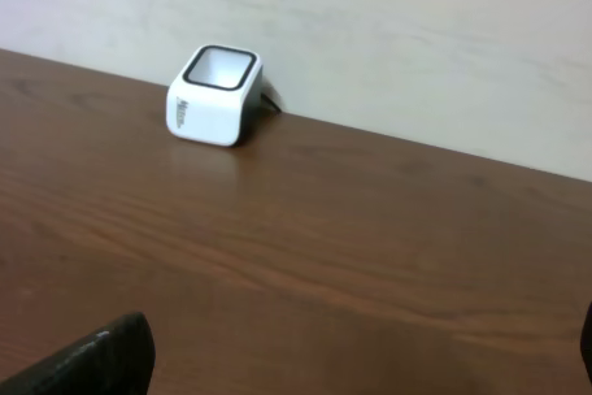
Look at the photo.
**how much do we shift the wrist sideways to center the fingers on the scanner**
That's 16.8 cm to the left.

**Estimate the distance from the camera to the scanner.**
The scanner sits about 48.0 cm away.

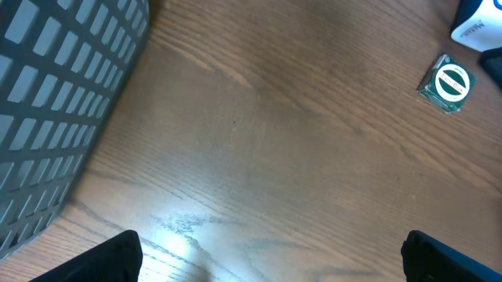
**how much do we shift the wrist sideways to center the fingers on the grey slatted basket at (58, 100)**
That's 17.9 cm to the left.

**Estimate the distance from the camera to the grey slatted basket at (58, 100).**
The grey slatted basket at (58, 100) sits about 22.9 cm away.

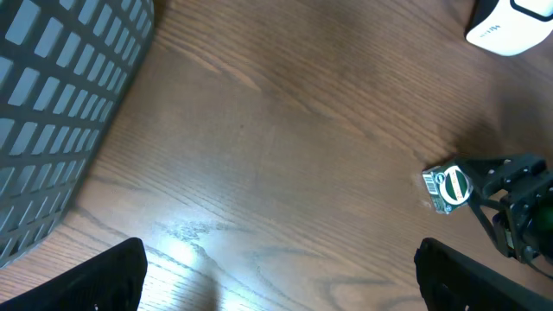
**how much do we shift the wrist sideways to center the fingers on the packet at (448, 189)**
That's 24.1 cm to the right.

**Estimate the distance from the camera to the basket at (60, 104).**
The basket at (60, 104) sits about 22.9 cm away.

